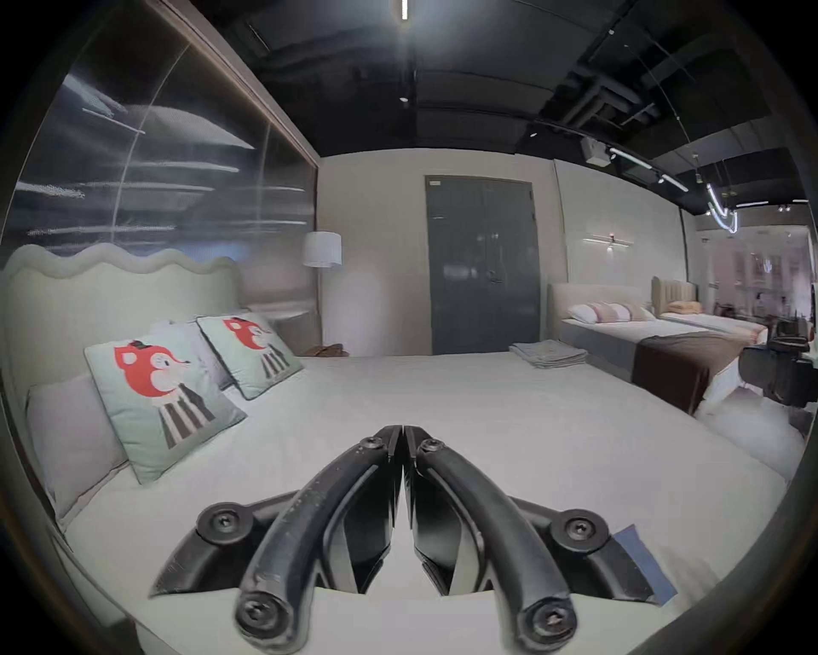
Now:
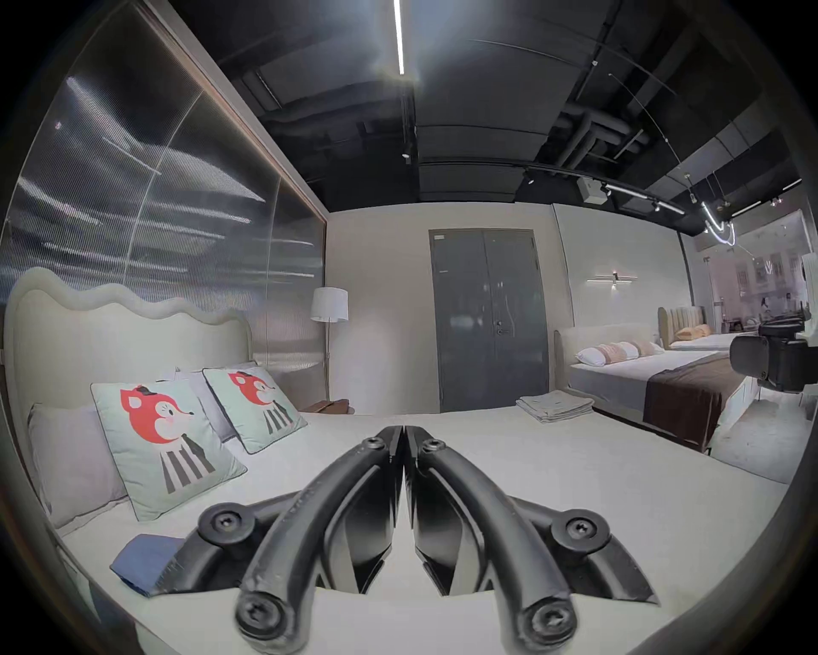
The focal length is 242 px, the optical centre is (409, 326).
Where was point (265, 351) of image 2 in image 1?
[257, 299]
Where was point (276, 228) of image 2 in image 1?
[266, 175]
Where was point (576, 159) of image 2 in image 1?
[582, 119]
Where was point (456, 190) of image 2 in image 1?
[455, 137]
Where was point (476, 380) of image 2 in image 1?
[467, 327]
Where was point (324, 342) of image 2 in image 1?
[317, 287]
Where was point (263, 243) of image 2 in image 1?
[252, 192]
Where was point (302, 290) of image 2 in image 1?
[293, 233]
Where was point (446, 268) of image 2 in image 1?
[441, 214]
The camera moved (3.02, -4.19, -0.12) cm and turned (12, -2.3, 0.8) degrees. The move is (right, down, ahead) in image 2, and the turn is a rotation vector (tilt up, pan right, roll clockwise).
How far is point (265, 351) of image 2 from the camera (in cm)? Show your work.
Same point in image 1: (257, 299)
Lens distortion: too large to triangulate
Depth ~ 167.1 cm
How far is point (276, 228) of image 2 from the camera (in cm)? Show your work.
Same point in image 1: (266, 175)
Lens distortion: too large to triangulate
Depth ~ 187.0 cm
